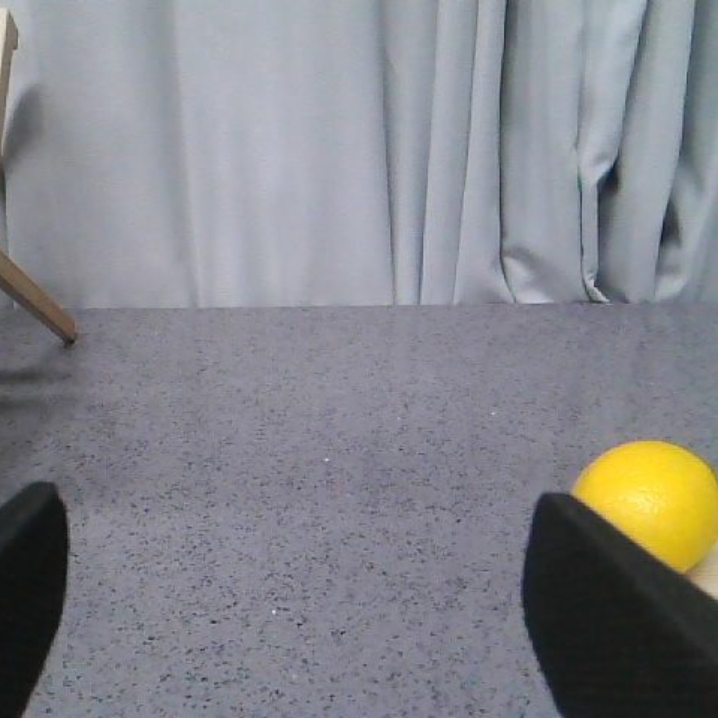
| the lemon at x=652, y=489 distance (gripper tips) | 29.7 cm. |
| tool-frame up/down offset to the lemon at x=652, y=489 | Down: 12.6 cm. |
